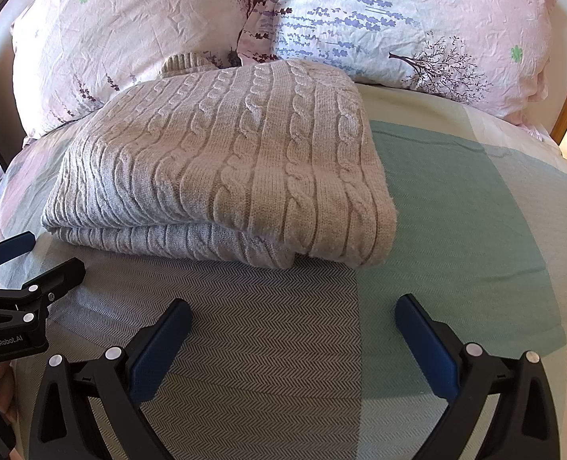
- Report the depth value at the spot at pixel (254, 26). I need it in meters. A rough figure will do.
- 0.25 m.
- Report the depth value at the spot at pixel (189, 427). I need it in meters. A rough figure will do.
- 0.08 m.
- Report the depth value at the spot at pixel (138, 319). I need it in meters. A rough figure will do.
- 0.11 m.
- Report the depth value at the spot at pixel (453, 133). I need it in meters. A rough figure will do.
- 0.20 m.
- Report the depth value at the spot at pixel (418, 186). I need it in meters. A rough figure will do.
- 0.16 m.
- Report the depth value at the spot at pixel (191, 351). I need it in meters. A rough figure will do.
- 0.10 m.
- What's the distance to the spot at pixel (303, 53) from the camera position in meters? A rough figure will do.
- 0.25 m.
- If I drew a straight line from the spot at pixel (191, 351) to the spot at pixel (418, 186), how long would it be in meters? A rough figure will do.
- 0.18 m.
